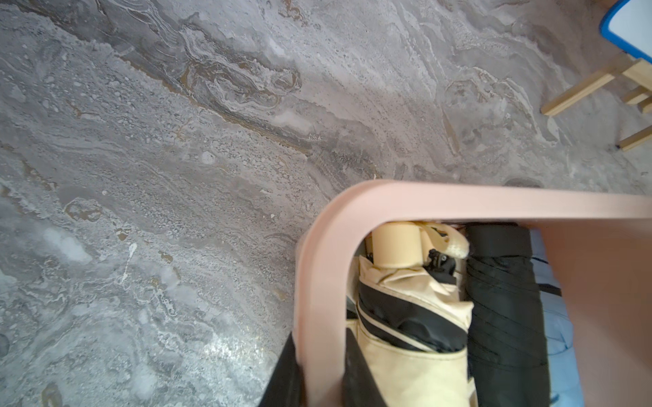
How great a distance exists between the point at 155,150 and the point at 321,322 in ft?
0.612

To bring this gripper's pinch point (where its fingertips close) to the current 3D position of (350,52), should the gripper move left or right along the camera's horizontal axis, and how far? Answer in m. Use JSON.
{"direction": "right", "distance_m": 0.030}

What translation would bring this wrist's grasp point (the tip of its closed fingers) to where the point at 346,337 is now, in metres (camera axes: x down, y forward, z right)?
(-0.009, -0.016, 0.009)

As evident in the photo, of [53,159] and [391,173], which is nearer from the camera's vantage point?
[53,159]

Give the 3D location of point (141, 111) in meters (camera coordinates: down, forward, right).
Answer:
(-0.071, 0.177, -0.139)

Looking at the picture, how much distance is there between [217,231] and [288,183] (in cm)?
7.1

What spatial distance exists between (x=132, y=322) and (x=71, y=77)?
174 mm

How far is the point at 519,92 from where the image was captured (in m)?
0.294

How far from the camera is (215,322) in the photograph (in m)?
0.189

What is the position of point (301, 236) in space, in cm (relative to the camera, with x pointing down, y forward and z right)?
(2.4, 21.0, -1.8)

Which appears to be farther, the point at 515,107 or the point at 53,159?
the point at 515,107

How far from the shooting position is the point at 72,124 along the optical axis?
16.5 centimetres

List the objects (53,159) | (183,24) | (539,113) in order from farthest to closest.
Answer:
(539,113), (183,24), (53,159)

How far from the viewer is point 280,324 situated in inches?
8.01

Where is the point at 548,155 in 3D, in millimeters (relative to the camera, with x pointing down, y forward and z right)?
(-67, 307, 307)

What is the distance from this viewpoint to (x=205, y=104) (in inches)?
7.49

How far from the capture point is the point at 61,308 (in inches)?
6.32

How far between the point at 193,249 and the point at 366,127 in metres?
0.191

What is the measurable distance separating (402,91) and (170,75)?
21.9 centimetres

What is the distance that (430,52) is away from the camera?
0.256 m

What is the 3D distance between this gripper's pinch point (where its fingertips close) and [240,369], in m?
0.142

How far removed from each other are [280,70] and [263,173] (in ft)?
0.298

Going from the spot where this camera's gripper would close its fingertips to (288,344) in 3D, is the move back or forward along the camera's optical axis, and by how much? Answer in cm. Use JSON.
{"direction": "back", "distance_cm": 1.8}

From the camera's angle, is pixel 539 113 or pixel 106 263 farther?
pixel 539 113

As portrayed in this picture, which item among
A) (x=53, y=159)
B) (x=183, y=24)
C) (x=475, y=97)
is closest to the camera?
(x=53, y=159)

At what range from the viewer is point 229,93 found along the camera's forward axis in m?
0.196

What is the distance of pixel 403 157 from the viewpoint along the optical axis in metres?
0.243
